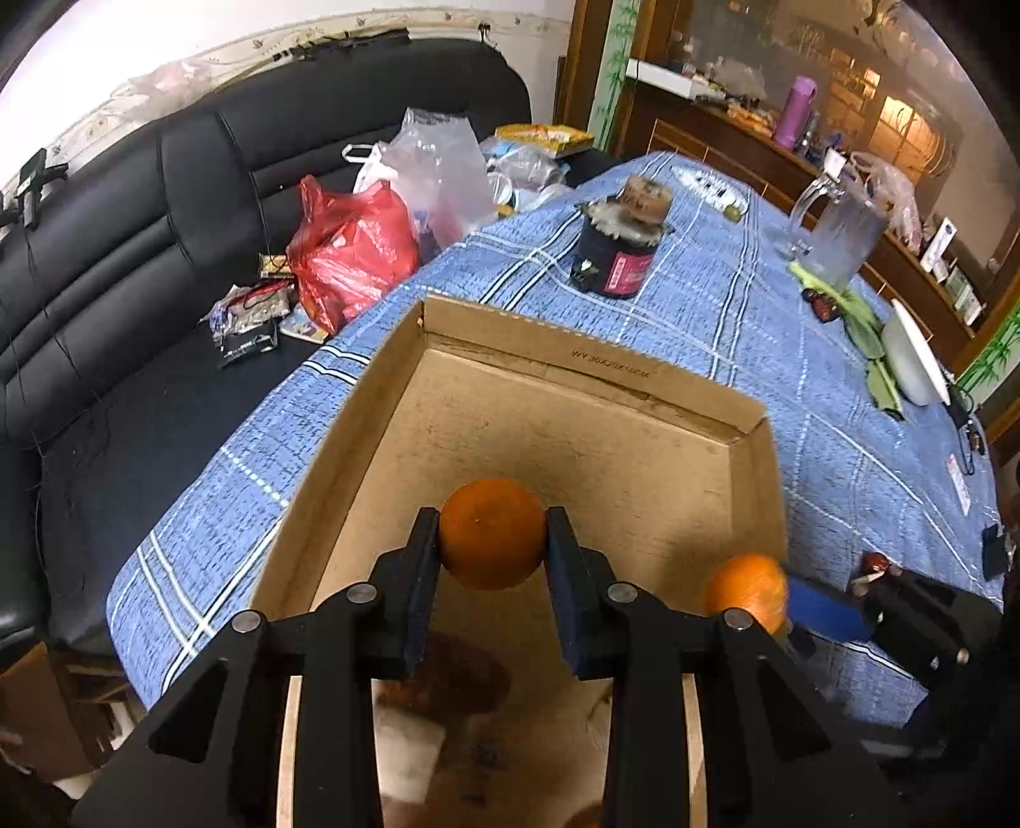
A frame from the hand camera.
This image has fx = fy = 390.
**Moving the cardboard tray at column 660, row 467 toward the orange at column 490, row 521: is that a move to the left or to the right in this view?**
Left.

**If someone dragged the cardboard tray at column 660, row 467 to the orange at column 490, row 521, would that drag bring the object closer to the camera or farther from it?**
Closer.

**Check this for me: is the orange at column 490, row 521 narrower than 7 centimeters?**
Yes.

